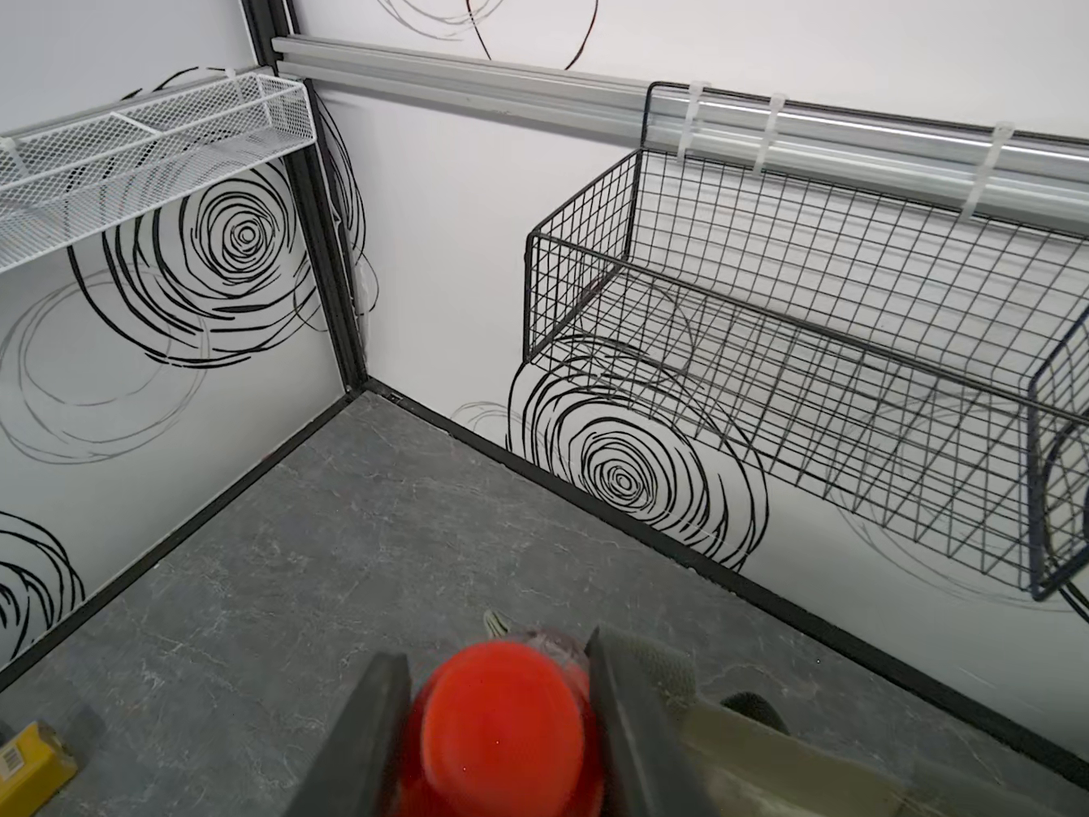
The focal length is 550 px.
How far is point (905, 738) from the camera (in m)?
0.46
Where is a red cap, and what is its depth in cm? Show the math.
Location: (503, 715)
Endpoints: (421, 741), (583, 741)
Apparent span = 583 − 421 = 162 px
Actual span ≈ 2.0 cm
Distance from the camera = focal length × actual span / apparent span = 550 × 2.0 / 162 = 6.8 cm
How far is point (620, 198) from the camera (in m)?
0.44
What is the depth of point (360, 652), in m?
0.52
